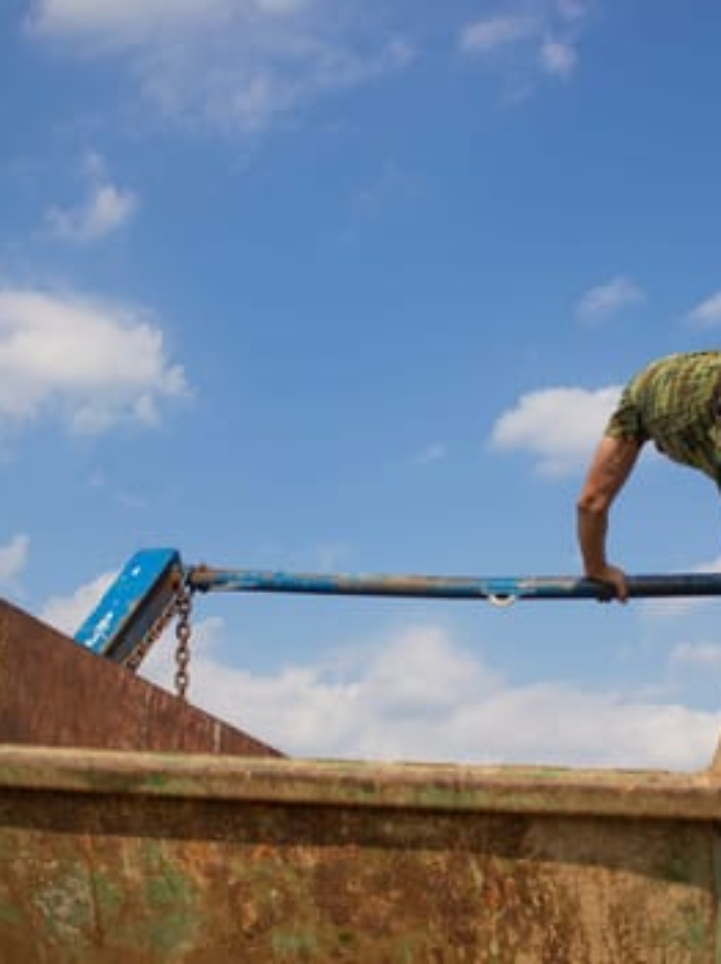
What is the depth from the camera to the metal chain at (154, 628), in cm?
553.9
